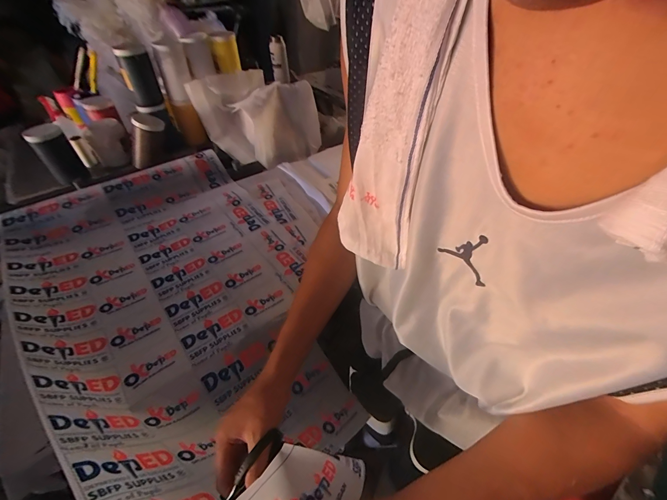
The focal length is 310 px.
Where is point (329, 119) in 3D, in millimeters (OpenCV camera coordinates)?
(-16, -554, 1306)

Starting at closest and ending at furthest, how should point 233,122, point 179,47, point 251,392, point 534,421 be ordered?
point 534,421
point 251,392
point 179,47
point 233,122

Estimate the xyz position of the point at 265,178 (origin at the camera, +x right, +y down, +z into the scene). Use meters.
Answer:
(-0.239, -0.253, 1.084)

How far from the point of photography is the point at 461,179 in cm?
23.2

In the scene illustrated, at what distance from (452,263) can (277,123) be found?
39.38 inches

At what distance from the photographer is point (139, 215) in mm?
906

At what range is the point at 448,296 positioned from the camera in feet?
1.113

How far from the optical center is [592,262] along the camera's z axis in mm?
194

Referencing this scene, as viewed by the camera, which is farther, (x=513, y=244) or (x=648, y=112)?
(x=513, y=244)

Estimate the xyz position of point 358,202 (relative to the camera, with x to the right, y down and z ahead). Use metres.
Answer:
(0.025, -0.049, 0.316)

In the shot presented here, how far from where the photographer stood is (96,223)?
0.857m

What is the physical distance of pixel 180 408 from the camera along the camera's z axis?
55.1 centimetres

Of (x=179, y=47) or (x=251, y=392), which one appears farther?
(x=179, y=47)

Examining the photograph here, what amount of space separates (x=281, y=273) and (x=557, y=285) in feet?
2.014

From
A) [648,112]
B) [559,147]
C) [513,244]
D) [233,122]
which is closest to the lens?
[648,112]

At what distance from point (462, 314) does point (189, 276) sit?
64.4 cm

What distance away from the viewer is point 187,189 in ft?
3.238

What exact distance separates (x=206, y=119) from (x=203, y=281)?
2.406 feet

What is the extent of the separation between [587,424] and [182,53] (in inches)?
54.77

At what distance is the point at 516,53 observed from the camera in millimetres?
172

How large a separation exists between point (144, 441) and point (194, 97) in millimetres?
1090

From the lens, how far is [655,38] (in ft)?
0.434

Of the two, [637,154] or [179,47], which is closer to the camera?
[637,154]
